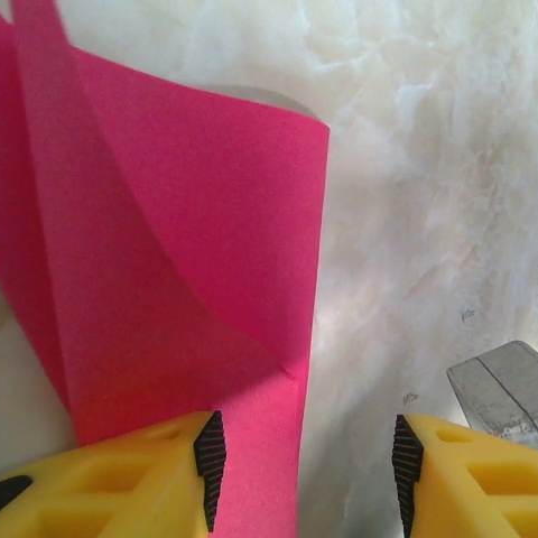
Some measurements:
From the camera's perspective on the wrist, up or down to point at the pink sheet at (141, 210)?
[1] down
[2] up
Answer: 2
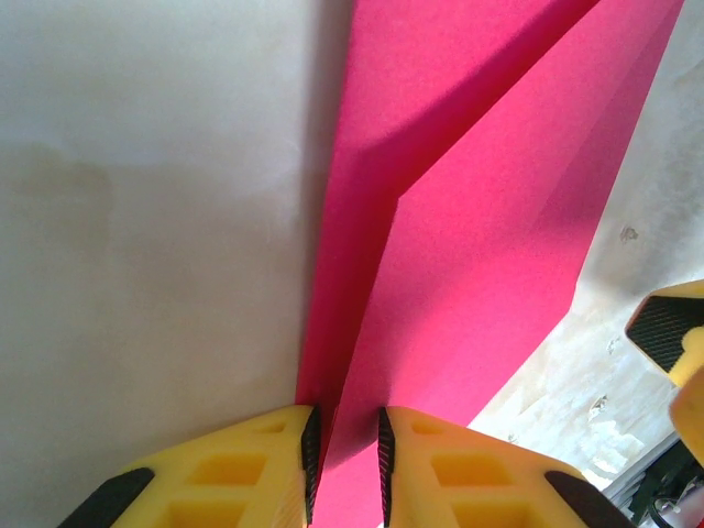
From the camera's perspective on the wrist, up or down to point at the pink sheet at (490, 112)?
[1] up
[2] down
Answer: 1
